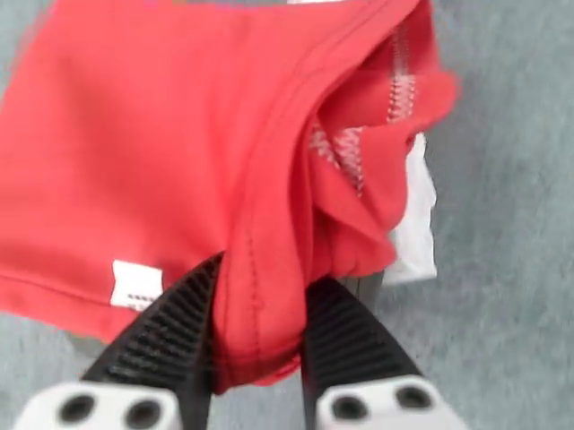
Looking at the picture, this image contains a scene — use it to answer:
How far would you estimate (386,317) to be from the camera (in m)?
0.24

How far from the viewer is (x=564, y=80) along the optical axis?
0.23m

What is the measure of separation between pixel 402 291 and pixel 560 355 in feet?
0.34

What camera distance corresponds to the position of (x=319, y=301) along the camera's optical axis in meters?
0.11

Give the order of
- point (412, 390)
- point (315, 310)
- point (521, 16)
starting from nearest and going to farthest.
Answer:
point (412, 390)
point (315, 310)
point (521, 16)

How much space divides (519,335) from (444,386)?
0.05m

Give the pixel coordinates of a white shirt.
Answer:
(415, 229)

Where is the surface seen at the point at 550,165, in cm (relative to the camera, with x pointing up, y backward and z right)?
(2.6, -23.1, 15.1)

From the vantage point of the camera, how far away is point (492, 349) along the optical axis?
0.801 ft

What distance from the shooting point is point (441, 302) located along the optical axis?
241 millimetres

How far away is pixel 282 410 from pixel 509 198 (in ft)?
0.60

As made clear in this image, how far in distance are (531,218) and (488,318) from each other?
0.208ft

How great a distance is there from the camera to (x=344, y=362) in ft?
0.29

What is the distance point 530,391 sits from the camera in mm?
247

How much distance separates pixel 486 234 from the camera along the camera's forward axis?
0.24 m

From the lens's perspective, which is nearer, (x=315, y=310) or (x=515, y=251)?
(x=315, y=310)

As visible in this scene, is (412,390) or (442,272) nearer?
(412,390)

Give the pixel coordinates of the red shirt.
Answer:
(161,152)

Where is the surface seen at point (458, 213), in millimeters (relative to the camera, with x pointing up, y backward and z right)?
(-1, -235, 101)
